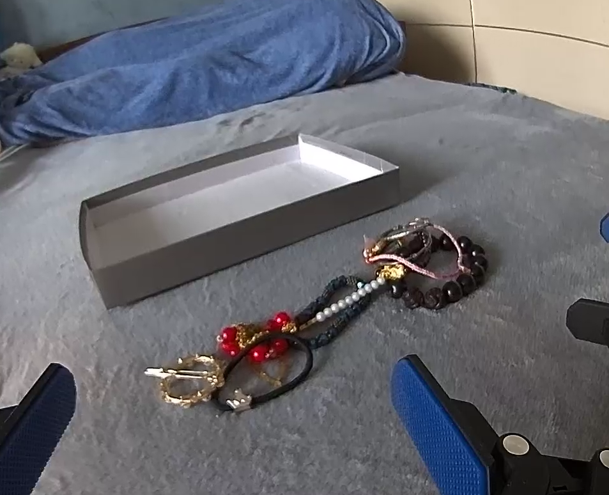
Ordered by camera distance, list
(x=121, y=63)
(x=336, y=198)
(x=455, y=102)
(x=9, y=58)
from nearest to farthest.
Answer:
(x=336, y=198), (x=455, y=102), (x=121, y=63), (x=9, y=58)

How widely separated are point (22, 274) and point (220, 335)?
25.3 cm

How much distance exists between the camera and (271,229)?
0.314m

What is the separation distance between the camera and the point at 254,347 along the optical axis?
0.739 ft

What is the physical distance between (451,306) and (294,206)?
145 millimetres

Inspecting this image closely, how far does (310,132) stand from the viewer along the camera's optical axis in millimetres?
664

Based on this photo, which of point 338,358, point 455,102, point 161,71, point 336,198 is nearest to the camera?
point 338,358

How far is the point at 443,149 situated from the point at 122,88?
2.921 feet

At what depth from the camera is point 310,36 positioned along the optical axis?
106.6 centimetres

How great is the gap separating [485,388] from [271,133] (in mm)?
581

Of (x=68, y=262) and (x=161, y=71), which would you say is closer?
(x=68, y=262)

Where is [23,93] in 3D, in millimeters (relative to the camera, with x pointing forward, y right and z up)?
(922, -846, 496)

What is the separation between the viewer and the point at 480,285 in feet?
0.859

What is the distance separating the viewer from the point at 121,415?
0.185 metres

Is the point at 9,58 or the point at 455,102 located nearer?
the point at 455,102

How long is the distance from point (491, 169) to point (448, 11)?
148.8 cm

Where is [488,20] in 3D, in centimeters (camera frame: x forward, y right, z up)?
(131.2, 80.7, 92.1)

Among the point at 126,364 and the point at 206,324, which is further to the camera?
the point at 206,324

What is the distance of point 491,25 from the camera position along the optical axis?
1.311m

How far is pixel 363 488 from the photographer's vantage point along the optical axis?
0.474 feet

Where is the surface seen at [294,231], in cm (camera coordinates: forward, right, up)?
(32.7, -0.8, 1.3)

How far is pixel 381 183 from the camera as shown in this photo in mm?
359

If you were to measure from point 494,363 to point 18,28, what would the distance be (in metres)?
2.033
